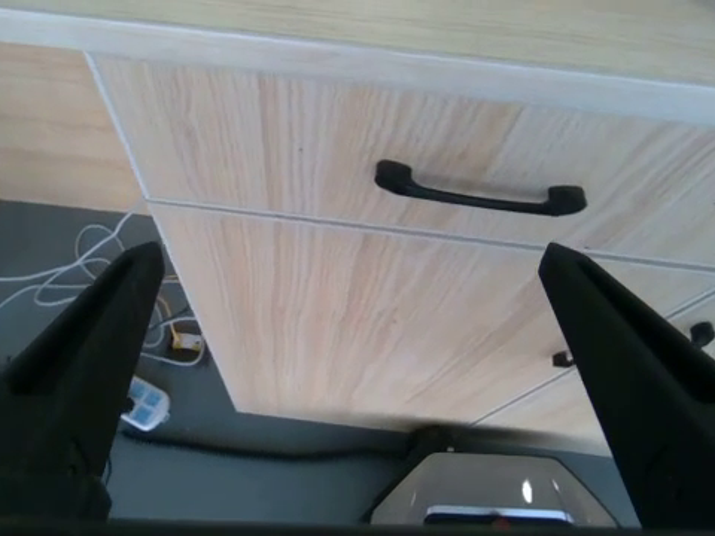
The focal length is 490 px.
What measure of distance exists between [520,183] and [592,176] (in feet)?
0.12

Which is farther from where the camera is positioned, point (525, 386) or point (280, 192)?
point (525, 386)

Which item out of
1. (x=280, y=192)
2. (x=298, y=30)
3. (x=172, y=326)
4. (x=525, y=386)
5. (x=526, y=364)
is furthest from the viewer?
(x=172, y=326)

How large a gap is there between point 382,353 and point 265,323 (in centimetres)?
14.3

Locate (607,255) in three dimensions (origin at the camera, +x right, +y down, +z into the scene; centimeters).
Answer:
(17.6, -0.9, 36.6)

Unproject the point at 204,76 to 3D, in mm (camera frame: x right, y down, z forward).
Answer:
(-75, -94, 241)

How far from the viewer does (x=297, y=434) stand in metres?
0.98

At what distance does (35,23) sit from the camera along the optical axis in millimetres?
219

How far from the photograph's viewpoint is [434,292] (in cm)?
43.4

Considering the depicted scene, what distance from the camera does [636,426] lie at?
0.10 meters

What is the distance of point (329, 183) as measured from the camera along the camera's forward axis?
0.31 metres

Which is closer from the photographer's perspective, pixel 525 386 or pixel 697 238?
pixel 697 238

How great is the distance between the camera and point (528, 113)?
0.25 meters

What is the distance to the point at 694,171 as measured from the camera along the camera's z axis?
0.29m

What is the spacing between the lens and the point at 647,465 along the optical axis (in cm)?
9.7

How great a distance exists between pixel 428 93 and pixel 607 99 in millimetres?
83

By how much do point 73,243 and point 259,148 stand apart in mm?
967

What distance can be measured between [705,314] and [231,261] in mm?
399

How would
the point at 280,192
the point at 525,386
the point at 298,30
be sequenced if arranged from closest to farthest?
the point at 298,30 < the point at 280,192 < the point at 525,386

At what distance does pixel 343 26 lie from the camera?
22.6 centimetres

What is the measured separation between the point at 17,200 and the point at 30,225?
0.08m

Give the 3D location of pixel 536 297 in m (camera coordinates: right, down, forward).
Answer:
(0.151, 0.025, 0.432)

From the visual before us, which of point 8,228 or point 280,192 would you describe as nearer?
point 280,192
